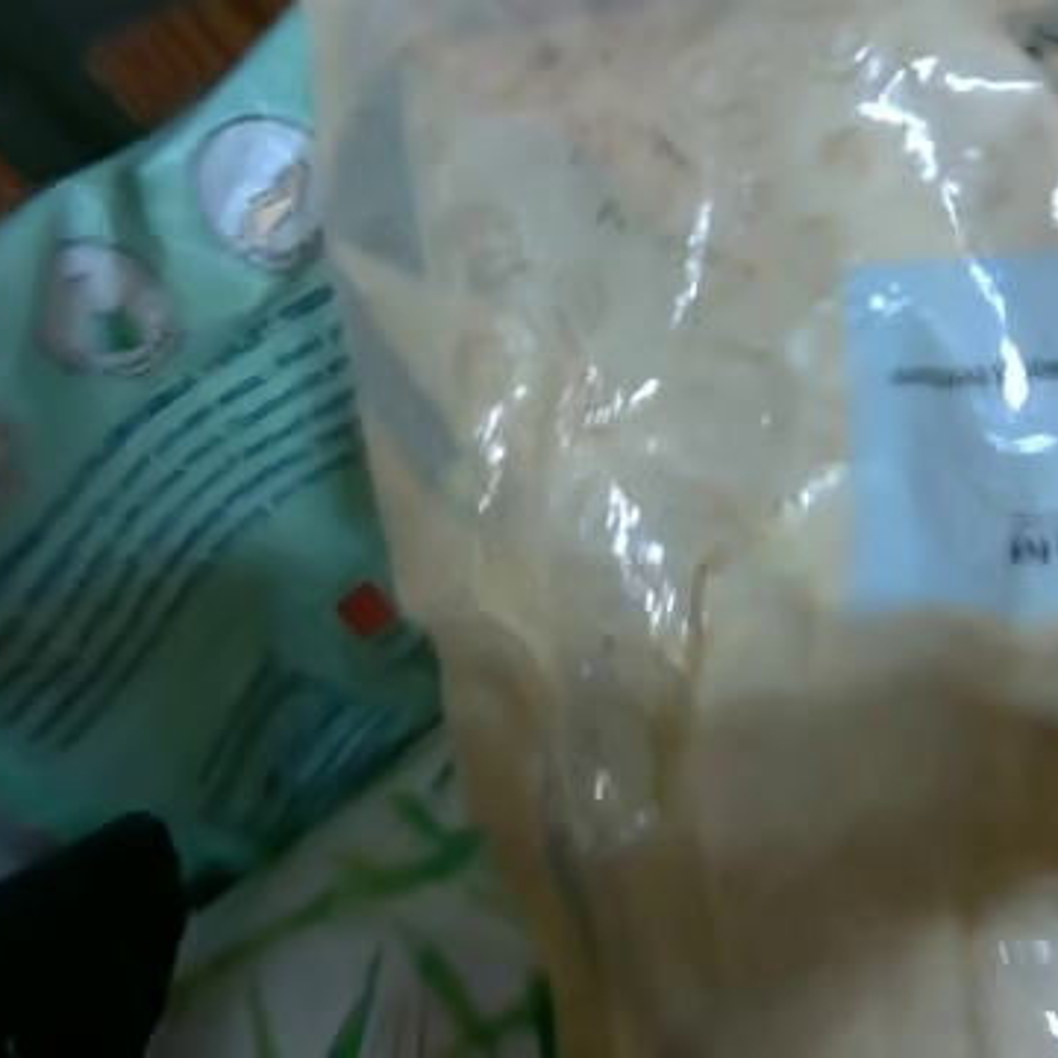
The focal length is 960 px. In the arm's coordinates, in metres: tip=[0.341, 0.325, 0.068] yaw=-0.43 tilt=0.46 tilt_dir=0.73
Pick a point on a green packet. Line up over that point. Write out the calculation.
Green packet: pixel (63, 598)
Going straight down, the gripper lands at: (661, 869)
Error right in the picture: about -0.056 m
Error up in the picture: about 0.028 m
Picture right, in the arm's axes = (cos(yaw), sin(yaw)) = (cos(-0.43), sin(-0.43)) = (0.909, -0.417)
Picture up, in the arm's axes = (-sin(yaw), cos(yaw)) = (0.417, 0.909)
Move = error right * picture right + error up * picture up = -0.056 * (0.909, -0.417) + 0.028 * (0.417, 0.909) = (-0.039, 0.049) m
Target = tip + move = (0.341, 0.325) + (-0.039, 0.049) = (0.302, 0.374) m
Distance to move = sqrt((-0.039)^2 + 0.049^2) = 0.063 m
Lined up before moving (within 0.02 m)? 0.063 >= 0.02, so no
